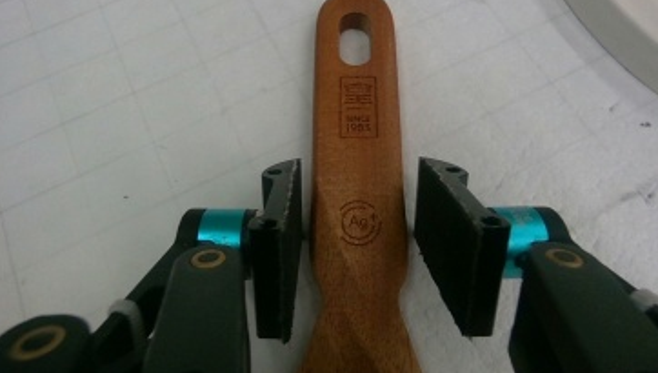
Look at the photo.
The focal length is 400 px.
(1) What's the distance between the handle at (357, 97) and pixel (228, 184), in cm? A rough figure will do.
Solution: 4 cm
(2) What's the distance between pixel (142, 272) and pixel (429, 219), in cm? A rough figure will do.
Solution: 8 cm
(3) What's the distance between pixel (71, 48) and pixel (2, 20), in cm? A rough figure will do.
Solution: 3 cm
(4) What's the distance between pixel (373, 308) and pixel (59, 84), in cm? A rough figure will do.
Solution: 12 cm
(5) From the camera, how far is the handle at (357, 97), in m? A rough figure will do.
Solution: 0.11 m
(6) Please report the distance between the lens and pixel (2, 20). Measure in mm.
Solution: 133 mm
